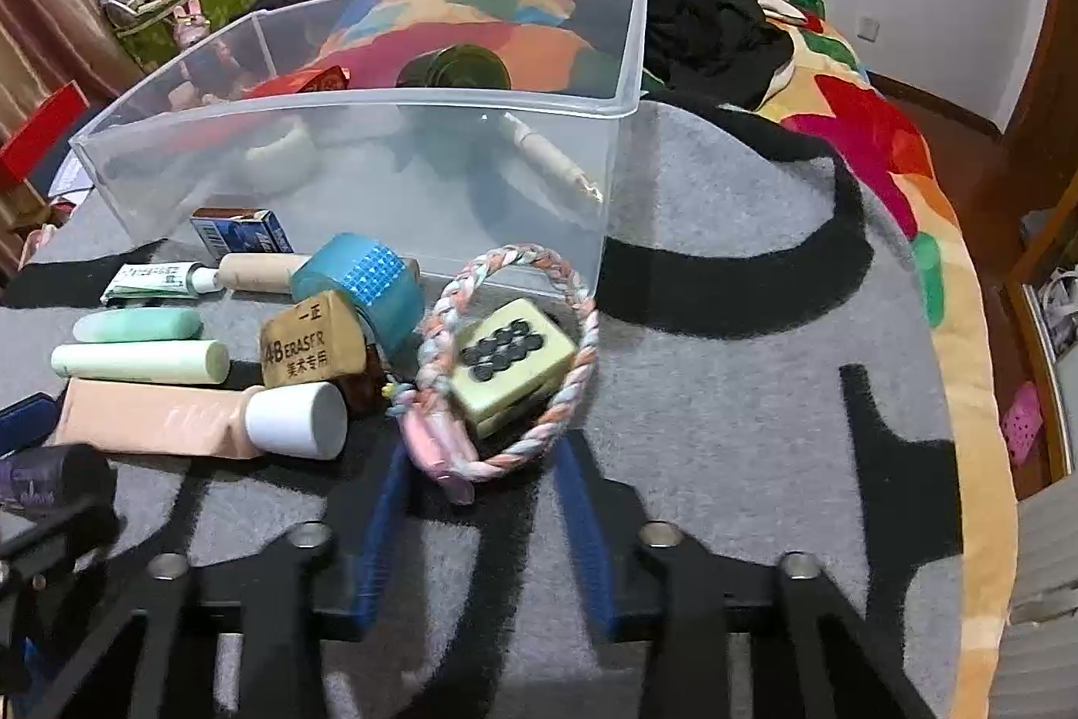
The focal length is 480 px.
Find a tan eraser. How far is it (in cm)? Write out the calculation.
Location: (311, 344)
Edge pixels: (309, 298), (317, 382)
Size in pixels = sqrt((317 - 309)^2 + (382 - 298)^2) = 84 px
True size ≈ 2.4 cm
Distance = focal length * true size / size in pixels = 480 * 2.4 / 84 = 13.7 cm
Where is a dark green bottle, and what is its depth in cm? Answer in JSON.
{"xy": [460, 64], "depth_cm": 18.1}
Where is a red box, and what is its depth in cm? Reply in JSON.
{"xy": [299, 82], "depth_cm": 23.4}
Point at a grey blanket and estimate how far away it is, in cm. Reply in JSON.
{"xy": [720, 292], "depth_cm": 15.2}
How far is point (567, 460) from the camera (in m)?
0.107
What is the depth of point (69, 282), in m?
0.210
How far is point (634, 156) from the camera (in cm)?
20.2
